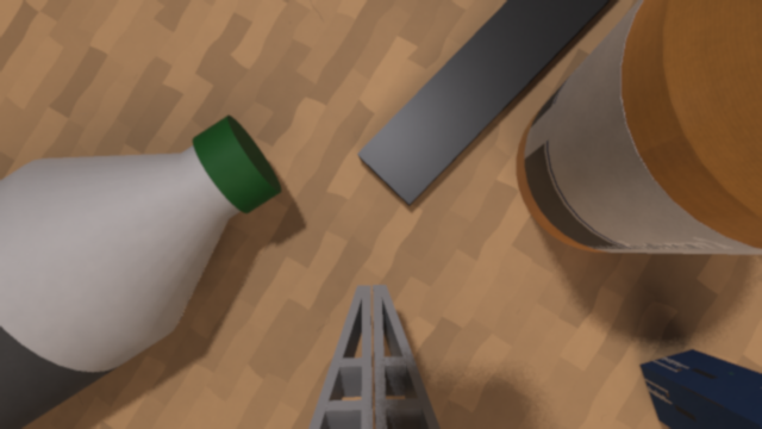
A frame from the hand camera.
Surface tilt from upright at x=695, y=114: 31 degrees
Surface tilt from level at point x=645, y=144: 90 degrees
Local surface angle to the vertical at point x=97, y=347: 32 degrees
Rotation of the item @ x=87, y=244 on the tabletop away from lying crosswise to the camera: 32 degrees
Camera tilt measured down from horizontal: 85 degrees
